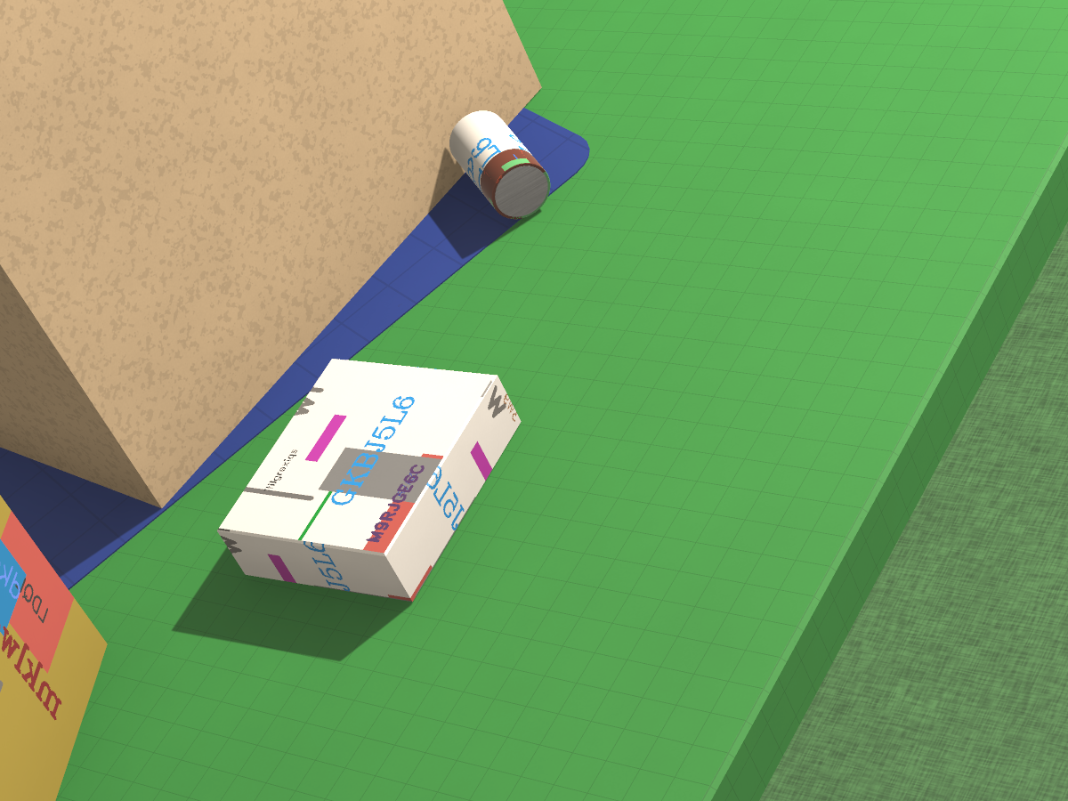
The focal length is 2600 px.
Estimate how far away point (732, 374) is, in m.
0.964
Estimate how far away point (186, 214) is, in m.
1.002
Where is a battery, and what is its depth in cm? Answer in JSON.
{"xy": [499, 165], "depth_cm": 106.4}
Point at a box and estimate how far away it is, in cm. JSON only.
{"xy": [371, 478], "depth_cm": 95.3}
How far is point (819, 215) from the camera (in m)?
1.011
